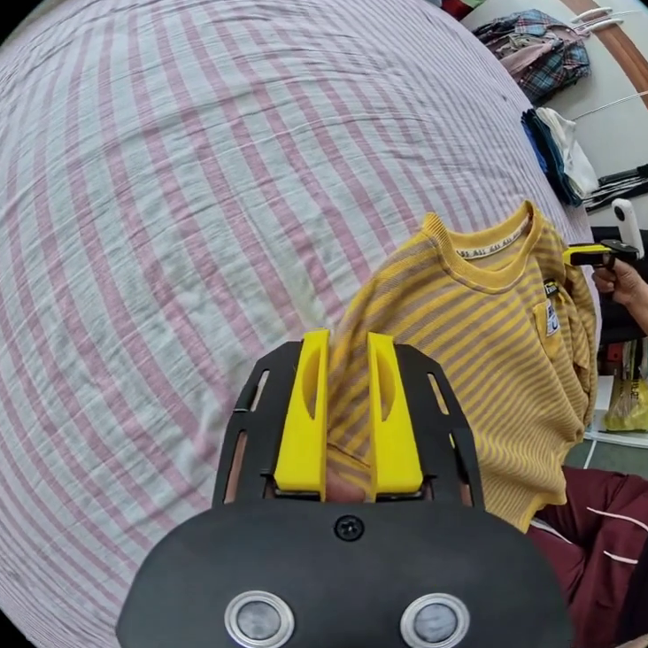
Quick check: how far is the surface at (497, 462) from the surface at (319, 144)? In millimetres, please. -> 373 mm
Depth comparison between the surface at (497, 462) and the surface at (551, 282): which is farther? -> the surface at (551, 282)
Of the two, the surface at (162, 245) and the surface at (319, 144), which is closest to the camera? -> the surface at (162, 245)
I want the depth gap: how far behind the surface at (152, 204) is the surface at (533, 212)? In millimetres, please. -> 128 mm
Camera-to-surface at (536, 487) range? In millimetres, please. -> 256 mm
